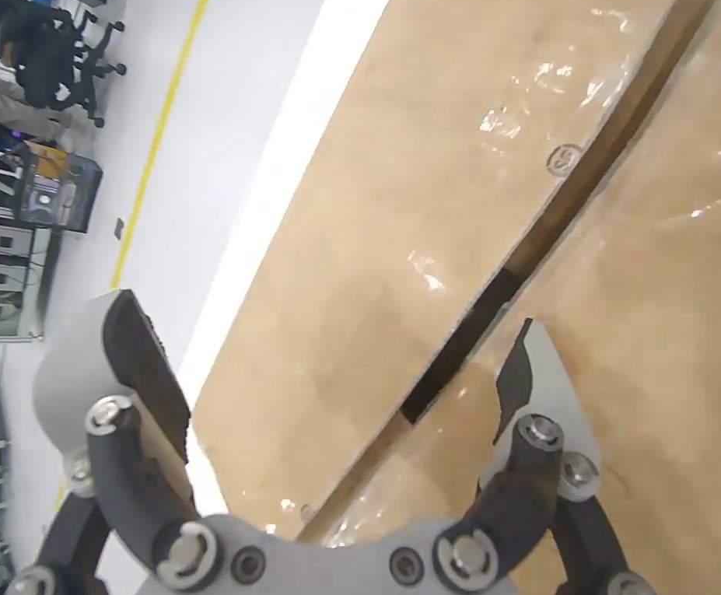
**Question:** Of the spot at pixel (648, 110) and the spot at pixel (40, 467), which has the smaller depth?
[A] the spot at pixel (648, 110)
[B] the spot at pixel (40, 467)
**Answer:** [A]

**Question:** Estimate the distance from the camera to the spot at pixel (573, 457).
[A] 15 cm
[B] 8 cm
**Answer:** [B]

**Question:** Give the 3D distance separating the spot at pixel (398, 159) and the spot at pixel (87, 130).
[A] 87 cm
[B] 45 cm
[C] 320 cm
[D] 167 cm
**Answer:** [C]

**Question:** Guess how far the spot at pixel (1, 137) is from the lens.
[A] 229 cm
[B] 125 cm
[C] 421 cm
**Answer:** [A]

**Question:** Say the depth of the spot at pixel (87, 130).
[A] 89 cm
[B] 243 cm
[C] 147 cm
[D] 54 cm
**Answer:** [B]

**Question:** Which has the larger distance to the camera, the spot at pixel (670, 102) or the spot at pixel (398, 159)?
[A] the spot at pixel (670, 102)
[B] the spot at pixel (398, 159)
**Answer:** [B]

